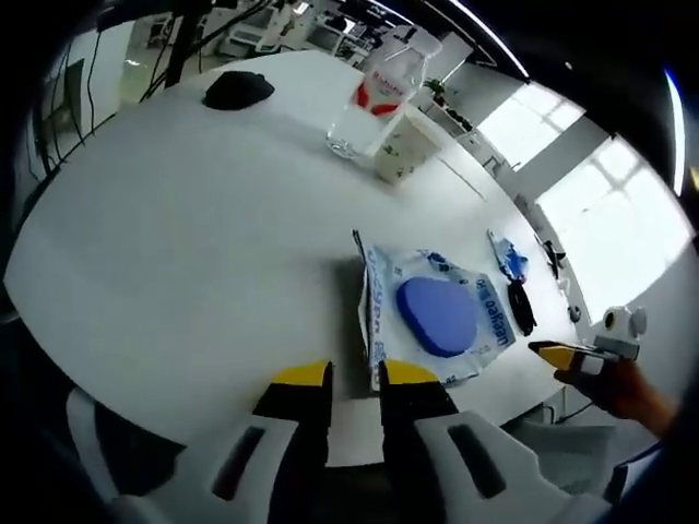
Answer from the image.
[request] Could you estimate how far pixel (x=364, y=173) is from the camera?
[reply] 25.9 cm.
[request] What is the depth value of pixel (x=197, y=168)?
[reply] 13.6 cm.
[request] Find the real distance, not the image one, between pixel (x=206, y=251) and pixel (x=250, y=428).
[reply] 10.2 cm.
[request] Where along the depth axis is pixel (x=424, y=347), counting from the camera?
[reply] 16.6 cm.
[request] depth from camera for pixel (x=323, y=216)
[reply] 18.6 cm.
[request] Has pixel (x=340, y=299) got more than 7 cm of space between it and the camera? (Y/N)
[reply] Y.
